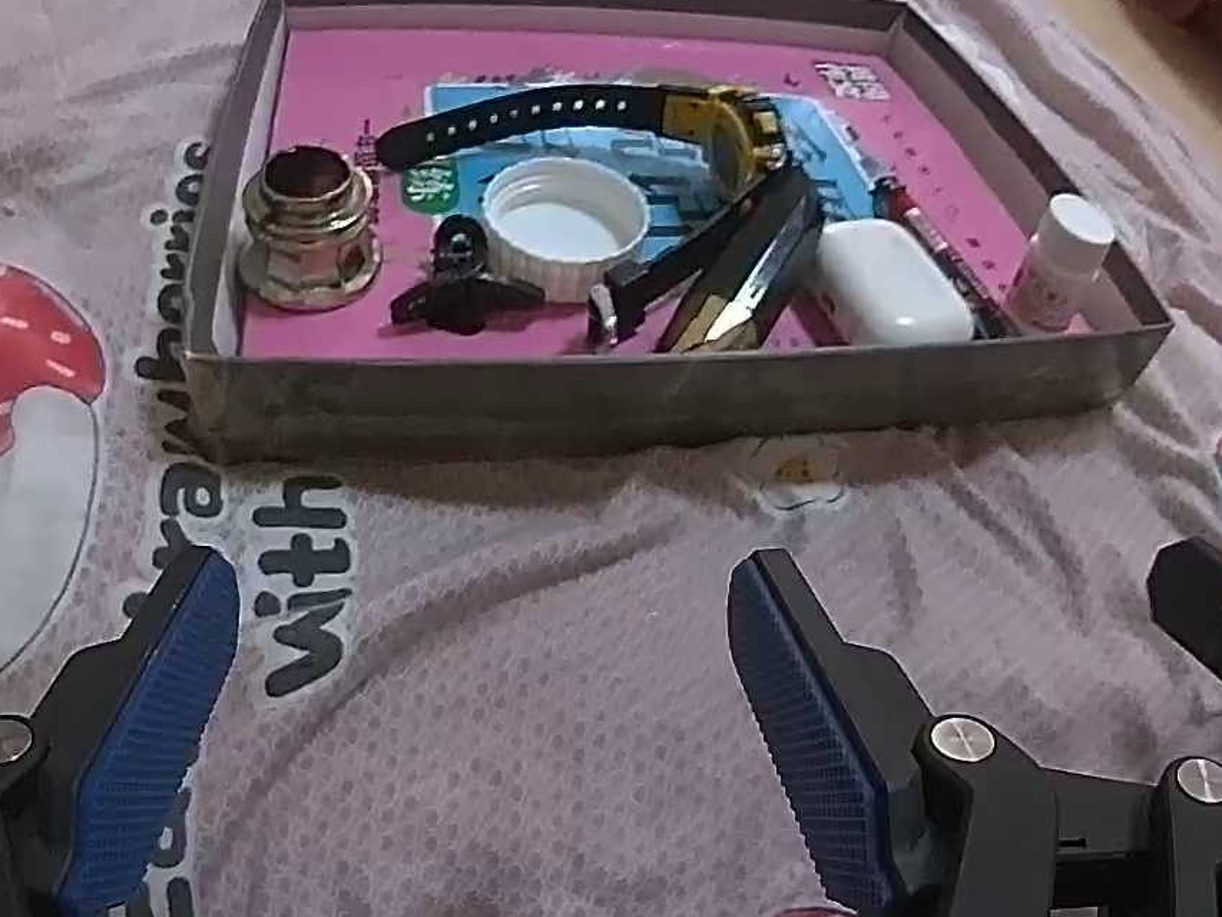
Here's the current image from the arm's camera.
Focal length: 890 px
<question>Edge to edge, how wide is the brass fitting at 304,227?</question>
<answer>Around 0.037m across.</answer>
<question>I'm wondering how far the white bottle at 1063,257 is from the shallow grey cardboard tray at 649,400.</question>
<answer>I'd say 0.150m.</answer>
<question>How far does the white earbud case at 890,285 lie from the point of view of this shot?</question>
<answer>Estimated at 0.246m.</answer>
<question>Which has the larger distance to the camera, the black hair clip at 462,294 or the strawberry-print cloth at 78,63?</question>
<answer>The strawberry-print cloth, it's more distant.</answer>
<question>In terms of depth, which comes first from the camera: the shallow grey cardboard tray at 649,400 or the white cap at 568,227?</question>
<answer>It's the shallow grey cardboard tray.</answer>
